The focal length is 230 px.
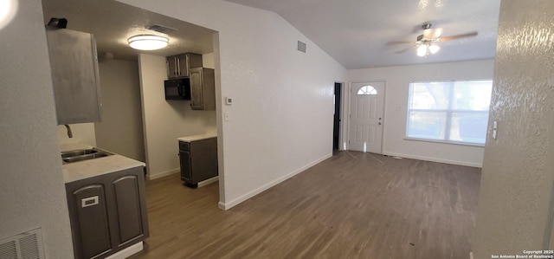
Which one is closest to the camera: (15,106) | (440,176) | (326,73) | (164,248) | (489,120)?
(15,106)

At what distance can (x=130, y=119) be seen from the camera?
469cm

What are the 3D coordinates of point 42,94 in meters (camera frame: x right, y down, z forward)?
(-1.51, -0.22, 1.47)

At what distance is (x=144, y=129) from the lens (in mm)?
4234

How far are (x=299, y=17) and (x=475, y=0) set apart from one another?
7.38 feet

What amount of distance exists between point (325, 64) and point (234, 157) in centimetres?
333

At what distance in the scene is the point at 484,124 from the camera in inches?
192

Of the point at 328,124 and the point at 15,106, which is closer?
the point at 15,106

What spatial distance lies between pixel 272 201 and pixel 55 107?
8.33 feet

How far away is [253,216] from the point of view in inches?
112

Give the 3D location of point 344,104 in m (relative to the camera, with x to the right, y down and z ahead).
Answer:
(1.93, -0.72, 6.57)

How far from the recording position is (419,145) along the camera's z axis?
565 cm

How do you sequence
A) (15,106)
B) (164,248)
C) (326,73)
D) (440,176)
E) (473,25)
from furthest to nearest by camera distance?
1. (326,73)
2. (440,176)
3. (473,25)
4. (164,248)
5. (15,106)

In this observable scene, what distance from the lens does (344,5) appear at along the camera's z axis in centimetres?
317

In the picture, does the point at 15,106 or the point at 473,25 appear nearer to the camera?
the point at 15,106

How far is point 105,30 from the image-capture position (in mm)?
2705

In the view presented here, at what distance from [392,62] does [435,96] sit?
50.9 inches

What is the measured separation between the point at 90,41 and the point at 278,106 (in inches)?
98.4

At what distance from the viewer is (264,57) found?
341 cm

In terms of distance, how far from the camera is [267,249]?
87.8 inches

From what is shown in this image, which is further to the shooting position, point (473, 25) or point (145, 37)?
point (473, 25)

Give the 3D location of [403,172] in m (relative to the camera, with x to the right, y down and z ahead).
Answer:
(2.56, 0.87, 4.60)

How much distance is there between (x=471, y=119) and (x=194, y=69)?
586 centimetres
